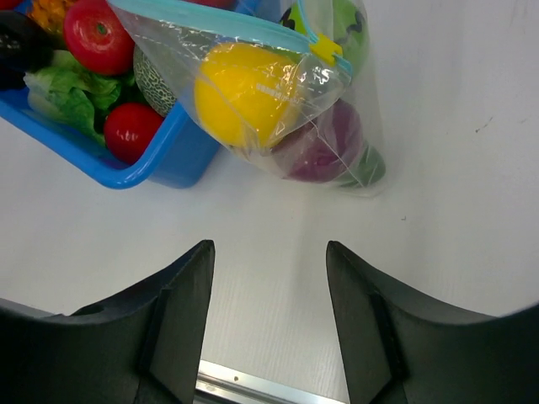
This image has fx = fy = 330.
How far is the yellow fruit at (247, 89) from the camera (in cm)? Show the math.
Actual size ~ 6.0 cm
Edge pixels: (247, 44), (247, 147)
Size in the image = 147 - 44 = 103 px
Distance from the camera = focal length * actual size / size in the image = 330 * 6.0 / 103 = 19.2 cm
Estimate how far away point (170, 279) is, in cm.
9.8
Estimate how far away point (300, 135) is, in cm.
21.1
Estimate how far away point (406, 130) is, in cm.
36.4
